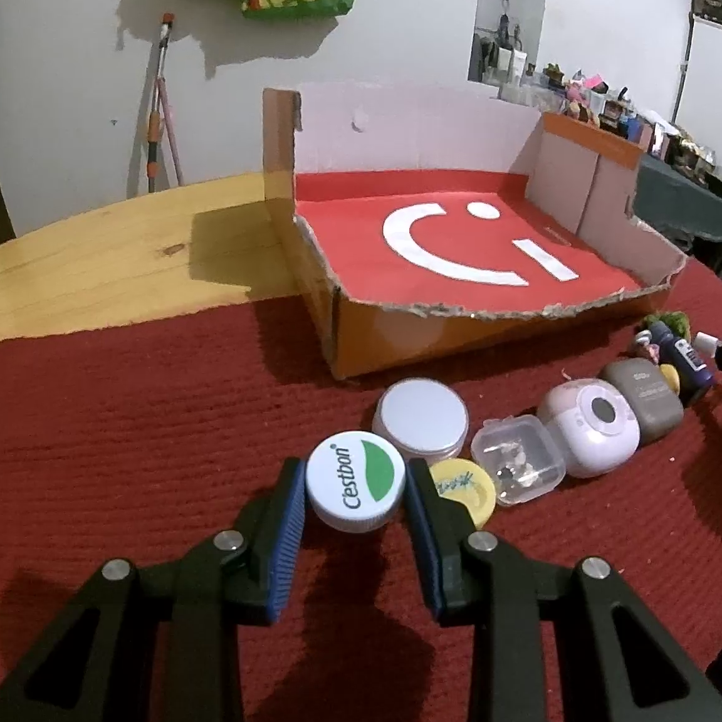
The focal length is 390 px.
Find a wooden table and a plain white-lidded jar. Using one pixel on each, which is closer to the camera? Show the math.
Wooden table: at (90, 270), depth ≈ 25.2 cm
Plain white-lidded jar: at (422, 421), depth ≈ 15.1 cm
Comparison: 15.1 < 25.2
Answer: plain white-lidded jar
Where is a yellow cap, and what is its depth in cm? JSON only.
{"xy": [464, 489], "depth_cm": 12.9}
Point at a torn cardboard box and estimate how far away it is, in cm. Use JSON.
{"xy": [466, 320], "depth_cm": 15.1}
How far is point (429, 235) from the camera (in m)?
0.282
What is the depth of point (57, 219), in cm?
102.8
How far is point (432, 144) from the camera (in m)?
0.303
